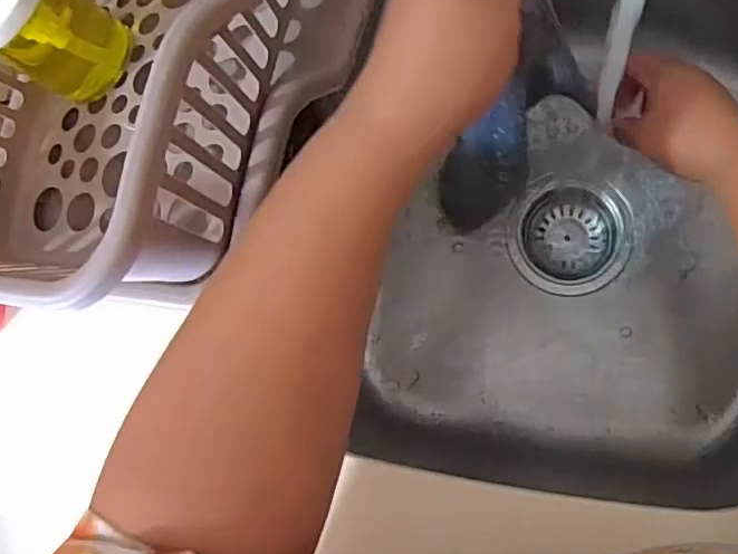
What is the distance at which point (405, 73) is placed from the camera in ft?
0.88

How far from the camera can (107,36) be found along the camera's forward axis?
417 millimetres

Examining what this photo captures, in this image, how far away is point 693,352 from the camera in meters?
0.54

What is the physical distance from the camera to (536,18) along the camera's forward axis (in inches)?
12.38

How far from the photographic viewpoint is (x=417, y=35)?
0.27 meters

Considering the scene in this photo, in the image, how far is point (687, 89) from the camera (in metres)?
0.40

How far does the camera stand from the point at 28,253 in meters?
0.43
